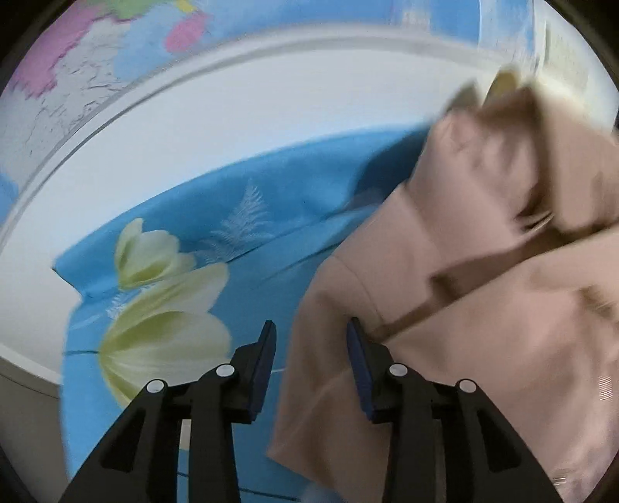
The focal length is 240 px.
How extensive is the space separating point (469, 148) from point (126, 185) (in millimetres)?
314

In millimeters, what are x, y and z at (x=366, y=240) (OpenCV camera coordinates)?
(34, -15, 142)

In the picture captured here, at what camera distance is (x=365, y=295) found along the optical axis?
0.413 ft

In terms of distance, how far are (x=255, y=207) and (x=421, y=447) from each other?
23.0 centimetres

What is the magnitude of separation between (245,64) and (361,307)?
7.74 inches

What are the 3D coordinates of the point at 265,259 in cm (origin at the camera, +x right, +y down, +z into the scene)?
(-3.6, -0.4, 19.3)

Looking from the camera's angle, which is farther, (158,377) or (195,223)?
(195,223)

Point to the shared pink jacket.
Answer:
[484, 310]

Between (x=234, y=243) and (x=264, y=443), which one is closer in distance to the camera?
(x=264, y=443)

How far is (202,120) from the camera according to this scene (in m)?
0.162

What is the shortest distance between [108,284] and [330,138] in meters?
0.320

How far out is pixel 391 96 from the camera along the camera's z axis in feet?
0.595

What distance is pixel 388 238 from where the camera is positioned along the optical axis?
5.53 inches

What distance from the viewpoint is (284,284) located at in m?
0.179

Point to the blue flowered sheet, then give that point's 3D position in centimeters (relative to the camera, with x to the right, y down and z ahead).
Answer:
(217, 217), at (-9.5, -4.8, 22.8)

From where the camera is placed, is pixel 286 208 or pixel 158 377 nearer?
pixel 158 377

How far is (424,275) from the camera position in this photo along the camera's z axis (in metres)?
0.131

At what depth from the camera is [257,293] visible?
178 mm

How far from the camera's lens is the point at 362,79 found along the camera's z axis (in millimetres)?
163
